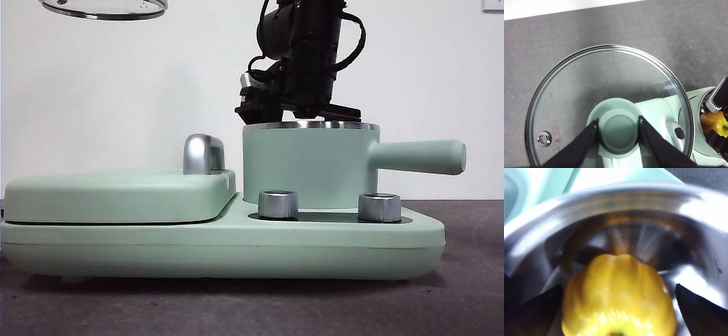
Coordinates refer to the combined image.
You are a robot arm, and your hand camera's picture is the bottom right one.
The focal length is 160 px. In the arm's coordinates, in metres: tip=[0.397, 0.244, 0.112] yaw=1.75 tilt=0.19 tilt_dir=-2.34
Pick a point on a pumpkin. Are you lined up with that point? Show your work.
Pumpkin: pixel (619, 297)
Going straight down, the gripper lands at: (619, 289)
Gap right in the image: about 0.002 m
Gap up in the image: about 0.008 m, ignoring height (the point only appears below the landing spot because of the viewpoint)
Image right, in the arm's axes = (cos(yaw), sin(yaw)) = (cos(1.75), sin(1.75)) = (-0.178, 0.984)
Image up, in the arm's axes = (-sin(yaw), cos(yaw)) = (-0.984, -0.178)
Move = gap right * image right + gap up * image up = 0.002 * (-0.178, 0.984) + 0.008 * (-0.984, -0.178) = (-0.008, 0.001) m
Goal = tip + move = (0.397, 0.244) + (-0.008, 0.001) = (0.389, 0.245) m
Length of the move = sqrt((-0.008)^2 + 0.001^2) = 0.008 m
Lined up (within 0.02 m)? 0.008 < 0.02, so yes
